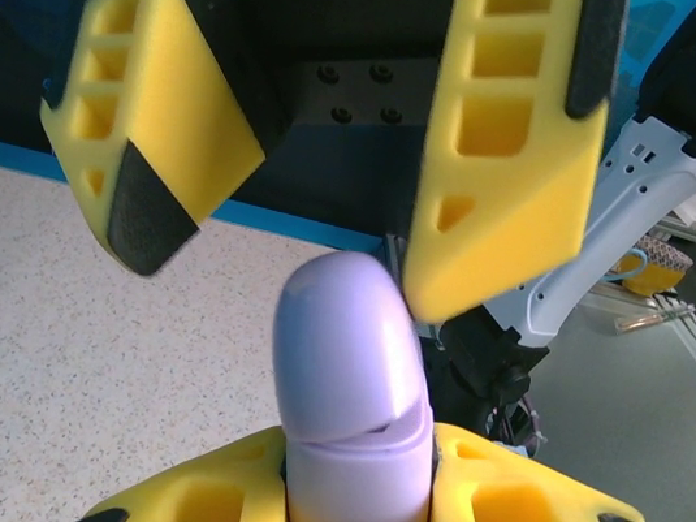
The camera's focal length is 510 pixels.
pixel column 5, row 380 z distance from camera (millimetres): 418
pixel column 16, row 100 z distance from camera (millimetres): 644
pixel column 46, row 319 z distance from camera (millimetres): 476
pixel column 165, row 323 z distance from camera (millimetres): 516
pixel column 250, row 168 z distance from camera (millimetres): 143
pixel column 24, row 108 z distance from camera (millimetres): 650
